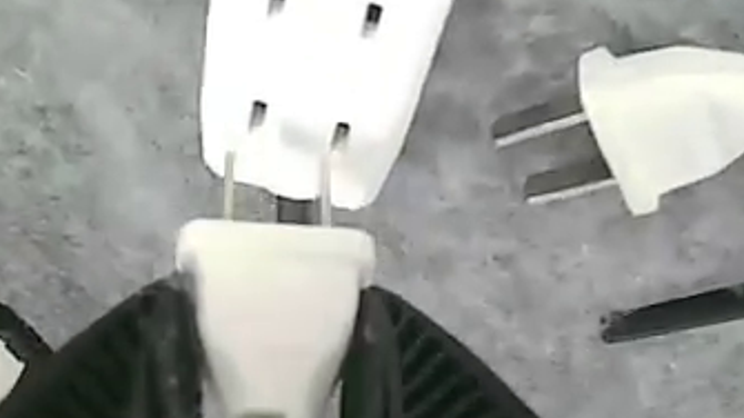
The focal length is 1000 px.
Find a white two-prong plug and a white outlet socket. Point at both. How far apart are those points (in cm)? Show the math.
White two-prong plug: at (276, 265), depth ~ 13.2 cm
White outlet socket: at (336, 23), depth ~ 13.5 cm
Offset in the image plane ~ 3.3 cm
Depth offset = 13.5 - 13.2 = 0.3 cm
Straight-line distance = sqrt(offset in the image plane**2 + depth offset**2) = sqrt(3.3**2 + 0.3**2) = 3.3 cm
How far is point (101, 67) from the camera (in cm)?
17.2
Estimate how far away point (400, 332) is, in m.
0.125
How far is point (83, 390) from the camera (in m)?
0.109
